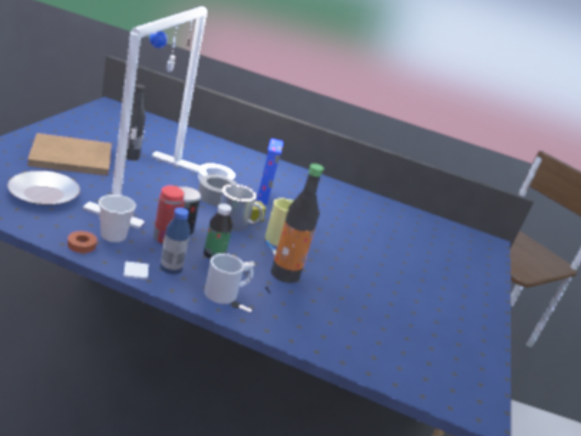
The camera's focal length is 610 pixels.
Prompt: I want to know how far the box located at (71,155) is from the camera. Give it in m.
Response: 1.77

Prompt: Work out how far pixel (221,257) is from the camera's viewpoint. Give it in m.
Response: 1.40

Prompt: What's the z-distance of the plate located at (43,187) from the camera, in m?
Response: 1.61

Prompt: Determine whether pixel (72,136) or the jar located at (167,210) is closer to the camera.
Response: jar located at (167,210)

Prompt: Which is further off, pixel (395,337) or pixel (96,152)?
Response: pixel (96,152)

